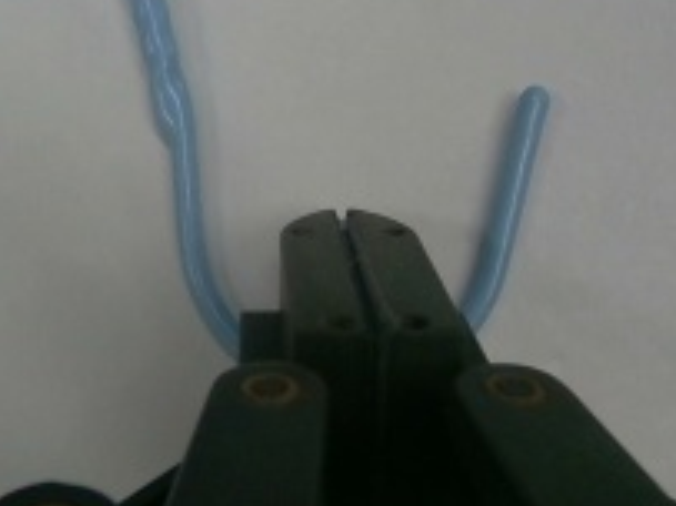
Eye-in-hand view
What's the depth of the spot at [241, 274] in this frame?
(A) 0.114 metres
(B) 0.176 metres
A
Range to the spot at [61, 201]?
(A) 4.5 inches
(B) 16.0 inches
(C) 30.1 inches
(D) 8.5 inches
A
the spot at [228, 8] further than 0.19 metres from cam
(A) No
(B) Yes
A
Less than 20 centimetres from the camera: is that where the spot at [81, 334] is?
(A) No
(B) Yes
B
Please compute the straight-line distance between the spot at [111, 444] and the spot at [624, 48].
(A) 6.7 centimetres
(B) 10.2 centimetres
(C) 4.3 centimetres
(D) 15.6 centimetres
B
